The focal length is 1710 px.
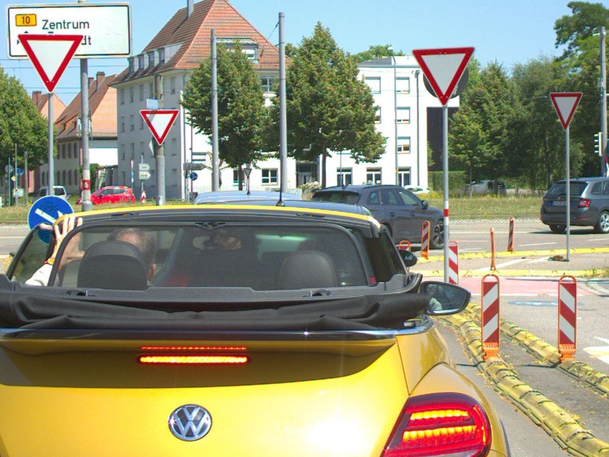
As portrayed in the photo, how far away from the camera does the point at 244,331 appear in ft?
15.8

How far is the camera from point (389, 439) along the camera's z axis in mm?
4461

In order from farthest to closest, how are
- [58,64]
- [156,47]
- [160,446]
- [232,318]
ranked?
[156,47]
[58,64]
[232,318]
[160,446]

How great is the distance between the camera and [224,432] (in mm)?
4407

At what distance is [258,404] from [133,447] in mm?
348

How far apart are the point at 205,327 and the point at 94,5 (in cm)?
2113

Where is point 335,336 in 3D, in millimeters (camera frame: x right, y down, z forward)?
(88, 299, 4767)

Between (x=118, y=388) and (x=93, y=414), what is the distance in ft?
0.35

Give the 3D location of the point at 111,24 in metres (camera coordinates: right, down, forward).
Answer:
(-2.87, -3.03, 25.45)

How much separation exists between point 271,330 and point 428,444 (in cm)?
54

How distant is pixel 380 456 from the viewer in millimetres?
4433

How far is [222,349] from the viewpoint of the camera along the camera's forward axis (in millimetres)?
4668

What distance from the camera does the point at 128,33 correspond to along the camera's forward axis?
83.6ft

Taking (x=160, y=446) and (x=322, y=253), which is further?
(x=322, y=253)

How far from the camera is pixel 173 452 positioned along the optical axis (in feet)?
14.4

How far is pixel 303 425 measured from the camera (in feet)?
14.6

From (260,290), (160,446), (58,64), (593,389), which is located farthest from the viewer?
(58,64)

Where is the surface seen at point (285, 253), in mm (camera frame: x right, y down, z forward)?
(-64, 85, 5752)

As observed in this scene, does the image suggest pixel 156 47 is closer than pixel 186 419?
No

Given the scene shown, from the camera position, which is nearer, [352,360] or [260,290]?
[352,360]

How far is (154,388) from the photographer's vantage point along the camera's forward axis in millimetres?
4519

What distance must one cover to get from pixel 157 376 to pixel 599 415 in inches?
294

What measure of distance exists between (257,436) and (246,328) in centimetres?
48
